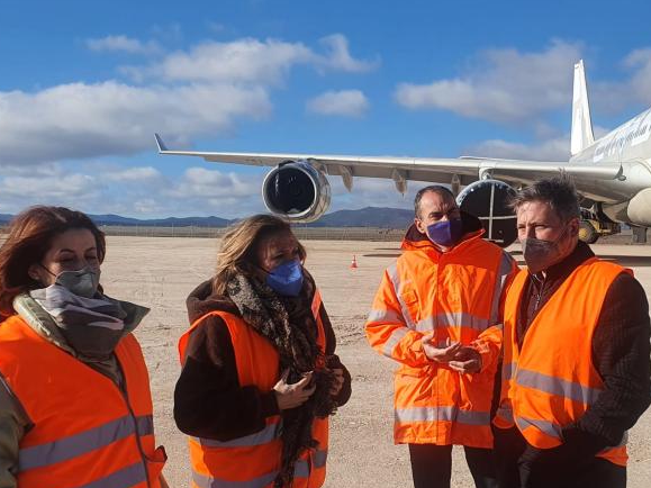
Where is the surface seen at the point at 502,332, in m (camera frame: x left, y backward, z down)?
(-0.67, -2.29, 0.34)

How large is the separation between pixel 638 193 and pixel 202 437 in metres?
13.4

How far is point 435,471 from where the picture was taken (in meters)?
2.43

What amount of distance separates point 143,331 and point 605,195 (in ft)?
36.8

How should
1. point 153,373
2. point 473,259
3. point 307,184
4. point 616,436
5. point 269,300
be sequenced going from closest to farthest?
1. point 616,436
2. point 269,300
3. point 473,259
4. point 153,373
5. point 307,184

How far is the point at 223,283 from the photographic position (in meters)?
2.13

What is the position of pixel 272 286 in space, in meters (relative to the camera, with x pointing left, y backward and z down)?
(0.17, -2.10, 0.14)

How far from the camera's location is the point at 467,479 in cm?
316

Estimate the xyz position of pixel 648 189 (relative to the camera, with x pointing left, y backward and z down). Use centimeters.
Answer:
(-708, -1268, -120)

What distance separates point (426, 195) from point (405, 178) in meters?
13.6

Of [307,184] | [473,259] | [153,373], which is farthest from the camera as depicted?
[307,184]

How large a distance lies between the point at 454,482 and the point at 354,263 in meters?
10.7

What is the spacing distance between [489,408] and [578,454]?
0.62m

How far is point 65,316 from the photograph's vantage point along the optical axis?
168cm

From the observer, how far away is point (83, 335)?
5.52 feet

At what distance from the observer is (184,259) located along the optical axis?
1688cm

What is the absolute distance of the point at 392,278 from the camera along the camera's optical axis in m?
2.63

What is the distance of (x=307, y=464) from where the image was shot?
2087 mm

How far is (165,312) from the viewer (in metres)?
8.04

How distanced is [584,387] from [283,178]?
11.5m

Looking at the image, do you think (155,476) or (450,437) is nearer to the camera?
(155,476)

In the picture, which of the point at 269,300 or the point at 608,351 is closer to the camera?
the point at 608,351

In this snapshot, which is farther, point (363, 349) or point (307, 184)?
point (307, 184)
